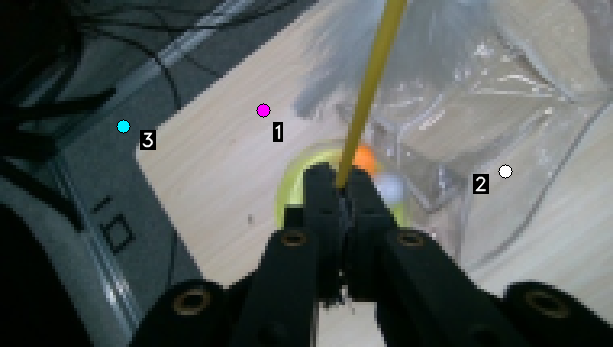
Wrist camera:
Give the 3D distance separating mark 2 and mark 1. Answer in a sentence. They're about 36.0 centimetres apart.
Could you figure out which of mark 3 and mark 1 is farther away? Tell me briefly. Farther: mark 3
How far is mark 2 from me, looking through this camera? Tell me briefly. 42.7 centimetres or so.
